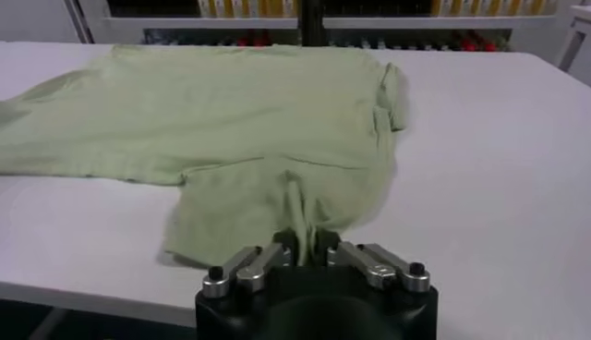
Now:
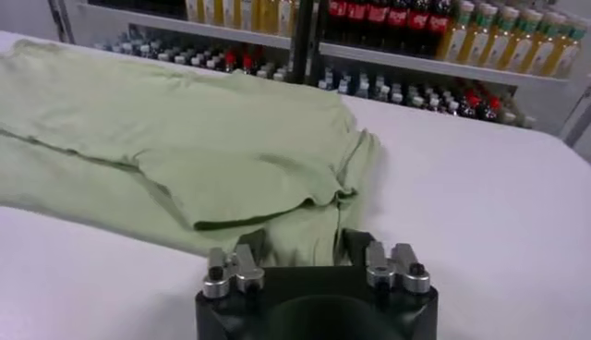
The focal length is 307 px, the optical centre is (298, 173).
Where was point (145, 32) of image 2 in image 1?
[160, 36]
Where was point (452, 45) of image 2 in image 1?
[443, 1]
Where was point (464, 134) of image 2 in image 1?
[454, 63]
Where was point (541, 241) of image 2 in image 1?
[510, 116]
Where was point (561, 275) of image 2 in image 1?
[522, 131]
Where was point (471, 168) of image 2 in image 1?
[460, 83]
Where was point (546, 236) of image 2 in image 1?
[514, 114]
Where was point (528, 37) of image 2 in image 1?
out of view
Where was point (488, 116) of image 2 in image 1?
hidden
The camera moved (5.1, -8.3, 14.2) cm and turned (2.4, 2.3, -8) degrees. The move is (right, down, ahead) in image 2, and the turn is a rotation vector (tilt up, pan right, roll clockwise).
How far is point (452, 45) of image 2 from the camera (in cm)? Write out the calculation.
Match in image 1: (443, 1)
Lens distortion: small
Corrected for the turn = (443, 1) rotated by (-2.4, -2.3, 8) degrees = (446, 40)
Parallax in x = 446 − 452 = -6 px, too small to triangulate
Estimated depth ≈ 108.9 cm
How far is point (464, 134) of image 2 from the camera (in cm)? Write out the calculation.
Match in image 1: (454, 63)
Lens distortion: small
Corrected for the turn = (454, 63) rotated by (-2.4, -2.3, 8) degrees = (449, 100)
Parallax in y = 100 − 134 = -34 px
Pixels from centre = 100 − 173 = -73 px
Depth = (focal length × move down − pixels from centre × move ahead) ÷ parallax = (307 × (-8.3) − (-73) × 14.2) ÷ (-34) = (-2548.1 − (-1036.6)) ÷ (-34) = -1511.5 ÷ (-34) = 44.5 cm
